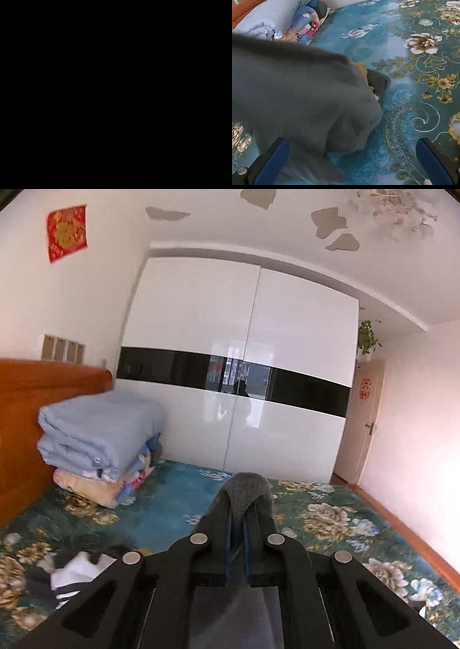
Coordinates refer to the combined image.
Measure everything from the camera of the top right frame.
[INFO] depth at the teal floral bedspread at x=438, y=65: 41.5 cm
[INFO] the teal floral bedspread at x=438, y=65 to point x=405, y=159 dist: 31.7 cm
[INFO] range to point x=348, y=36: 79.9 cm
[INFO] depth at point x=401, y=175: 26.8 cm
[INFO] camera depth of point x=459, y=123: 27.6 cm
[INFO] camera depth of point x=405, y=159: 29.0 cm
